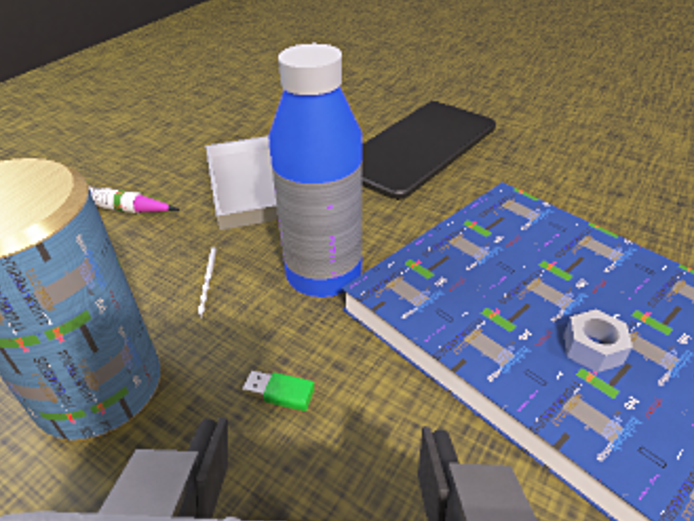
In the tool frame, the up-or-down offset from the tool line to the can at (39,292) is 3.1 centimetres up.
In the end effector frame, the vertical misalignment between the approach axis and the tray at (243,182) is 4.1 centimetres up.
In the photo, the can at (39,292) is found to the left of the gripper.
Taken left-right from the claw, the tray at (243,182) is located 7.1 centimetres left.
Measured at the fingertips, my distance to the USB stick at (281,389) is 11.4 centimetres.
